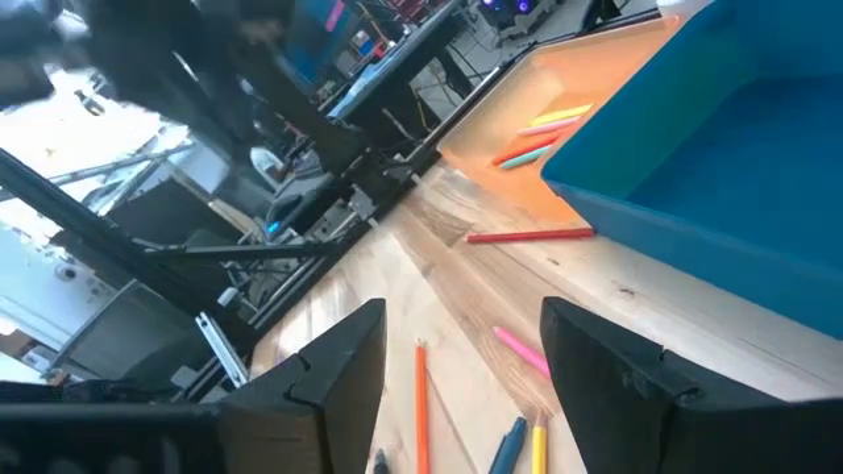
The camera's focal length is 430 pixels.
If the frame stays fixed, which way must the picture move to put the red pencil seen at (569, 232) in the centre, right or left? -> left
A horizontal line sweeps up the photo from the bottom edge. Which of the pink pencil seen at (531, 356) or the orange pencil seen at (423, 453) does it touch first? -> the orange pencil
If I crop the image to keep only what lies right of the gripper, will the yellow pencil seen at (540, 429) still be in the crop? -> yes
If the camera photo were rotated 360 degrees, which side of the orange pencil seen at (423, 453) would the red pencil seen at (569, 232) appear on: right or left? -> right
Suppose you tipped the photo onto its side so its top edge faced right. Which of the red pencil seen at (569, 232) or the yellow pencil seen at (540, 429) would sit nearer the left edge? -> the yellow pencil
